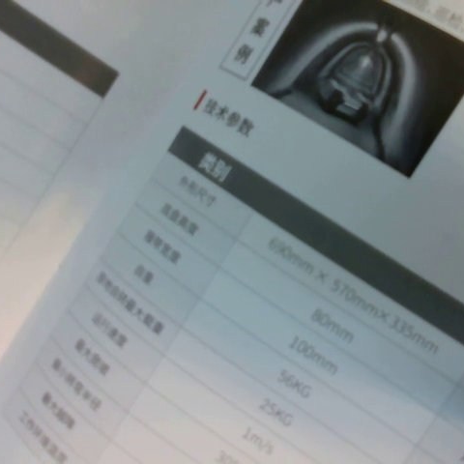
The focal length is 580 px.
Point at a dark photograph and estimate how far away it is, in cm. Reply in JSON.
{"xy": [363, 68], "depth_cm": 13.2}
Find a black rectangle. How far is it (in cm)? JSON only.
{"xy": [333, 242], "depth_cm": 12.9}
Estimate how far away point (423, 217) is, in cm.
12.9
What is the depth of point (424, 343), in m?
0.124
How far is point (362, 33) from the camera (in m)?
0.134
